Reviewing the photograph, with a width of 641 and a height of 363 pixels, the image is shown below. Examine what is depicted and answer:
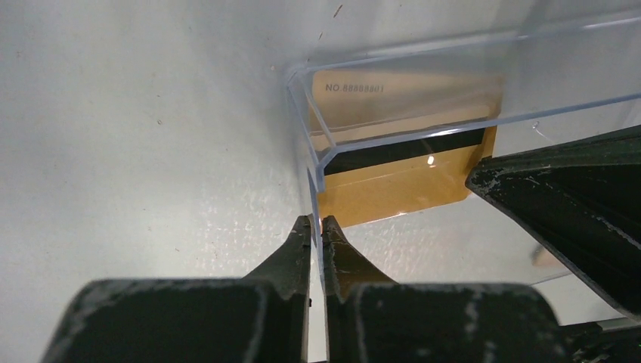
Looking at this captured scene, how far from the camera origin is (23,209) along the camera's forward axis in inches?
5.27

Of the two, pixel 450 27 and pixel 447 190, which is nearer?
pixel 450 27

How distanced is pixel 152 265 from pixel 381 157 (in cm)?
13.0

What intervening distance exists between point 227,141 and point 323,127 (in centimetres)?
4.2

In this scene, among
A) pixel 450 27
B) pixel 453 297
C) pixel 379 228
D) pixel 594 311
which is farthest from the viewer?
pixel 594 311

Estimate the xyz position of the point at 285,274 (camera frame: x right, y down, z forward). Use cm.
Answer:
(-0.9, 2.3, 8.2)

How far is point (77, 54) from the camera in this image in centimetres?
10.7

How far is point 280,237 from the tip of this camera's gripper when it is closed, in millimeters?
40

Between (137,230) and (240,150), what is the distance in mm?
65

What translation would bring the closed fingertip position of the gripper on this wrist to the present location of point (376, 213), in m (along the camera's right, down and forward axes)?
(0.029, -0.003, 0.017)

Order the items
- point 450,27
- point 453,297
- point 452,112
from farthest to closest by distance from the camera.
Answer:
point 452,112, point 450,27, point 453,297

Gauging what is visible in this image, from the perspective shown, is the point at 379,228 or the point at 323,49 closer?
the point at 323,49

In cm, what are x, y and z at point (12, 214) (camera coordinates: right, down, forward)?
(-12.9, 1.4, 13.4)

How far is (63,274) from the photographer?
159mm

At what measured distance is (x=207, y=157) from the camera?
14.1 centimetres

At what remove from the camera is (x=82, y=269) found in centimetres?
16.0

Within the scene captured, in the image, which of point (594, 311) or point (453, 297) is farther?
point (594, 311)

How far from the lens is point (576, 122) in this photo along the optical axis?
0.18 metres

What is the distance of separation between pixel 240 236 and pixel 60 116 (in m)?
0.09

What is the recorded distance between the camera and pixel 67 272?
0.16m

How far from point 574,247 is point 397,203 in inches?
2.96

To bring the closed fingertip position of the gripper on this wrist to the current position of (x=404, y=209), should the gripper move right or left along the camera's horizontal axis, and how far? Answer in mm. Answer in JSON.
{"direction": "right", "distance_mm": 44}

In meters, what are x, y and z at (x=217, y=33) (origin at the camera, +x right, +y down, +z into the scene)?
(-0.037, -0.052, 0.113)

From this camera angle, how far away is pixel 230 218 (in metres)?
0.16

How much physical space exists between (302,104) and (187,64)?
46 millimetres

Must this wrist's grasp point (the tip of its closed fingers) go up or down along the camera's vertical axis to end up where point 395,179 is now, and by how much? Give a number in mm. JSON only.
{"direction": "up", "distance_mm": 20}

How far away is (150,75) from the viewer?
116 mm
